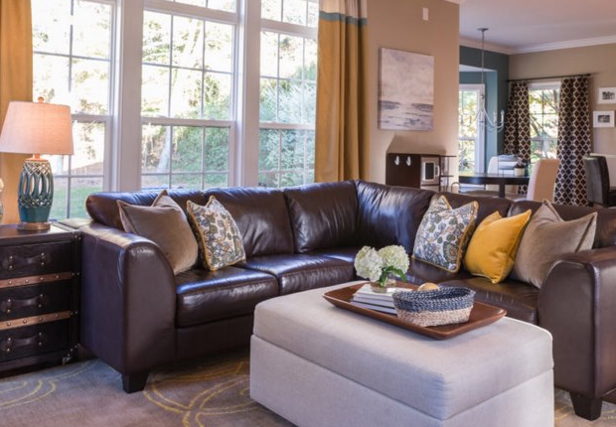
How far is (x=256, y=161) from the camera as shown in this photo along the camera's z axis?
469 cm

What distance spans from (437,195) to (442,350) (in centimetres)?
203

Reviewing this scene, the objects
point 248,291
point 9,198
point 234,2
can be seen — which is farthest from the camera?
point 234,2

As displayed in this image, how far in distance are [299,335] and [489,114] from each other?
7326 millimetres

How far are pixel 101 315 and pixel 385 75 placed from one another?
11.7 feet

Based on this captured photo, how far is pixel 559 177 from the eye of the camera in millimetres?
8265

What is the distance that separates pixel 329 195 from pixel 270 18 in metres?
1.63

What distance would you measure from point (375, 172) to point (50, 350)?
3.30 meters

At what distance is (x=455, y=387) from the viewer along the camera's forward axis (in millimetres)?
1664

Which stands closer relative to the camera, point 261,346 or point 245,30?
point 261,346

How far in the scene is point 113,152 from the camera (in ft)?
13.3

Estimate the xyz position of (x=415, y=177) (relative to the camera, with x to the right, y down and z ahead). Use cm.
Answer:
(105, -35, 564)

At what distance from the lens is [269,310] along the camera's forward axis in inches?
92.7

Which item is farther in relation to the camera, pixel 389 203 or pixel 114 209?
pixel 389 203

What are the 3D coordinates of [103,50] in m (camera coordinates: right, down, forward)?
(-1.36, -1.09, 3.96)

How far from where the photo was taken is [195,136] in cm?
443

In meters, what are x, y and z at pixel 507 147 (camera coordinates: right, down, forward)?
(2.98, -0.99, 8.64)

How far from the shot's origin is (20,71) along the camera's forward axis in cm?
347

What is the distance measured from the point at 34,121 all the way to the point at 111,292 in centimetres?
99

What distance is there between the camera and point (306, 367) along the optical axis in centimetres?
212

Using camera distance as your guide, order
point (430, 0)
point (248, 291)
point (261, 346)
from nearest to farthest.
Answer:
point (261, 346)
point (248, 291)
point (430, 0)

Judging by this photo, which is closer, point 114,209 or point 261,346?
point 261,346

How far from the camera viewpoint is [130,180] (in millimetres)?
4093
